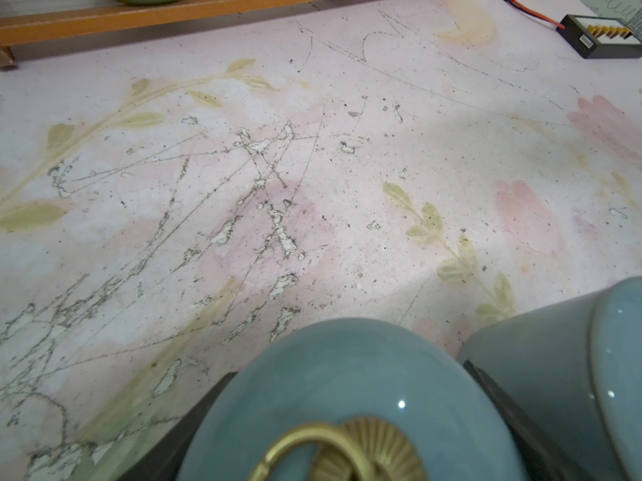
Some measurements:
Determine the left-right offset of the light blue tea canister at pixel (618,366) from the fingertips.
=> Something like 7.6 centimetres to the right.
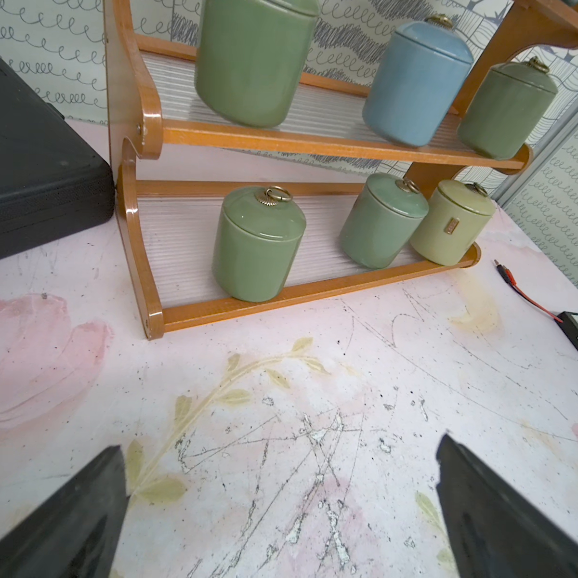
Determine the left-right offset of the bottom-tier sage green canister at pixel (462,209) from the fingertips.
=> Something like 22.6 centimetres to the right.
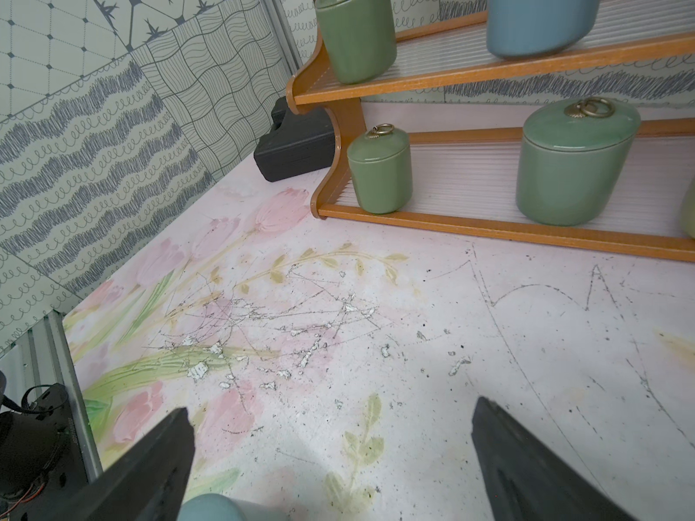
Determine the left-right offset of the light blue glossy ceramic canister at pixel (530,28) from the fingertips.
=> Something like 14.7 centimetres to the right.
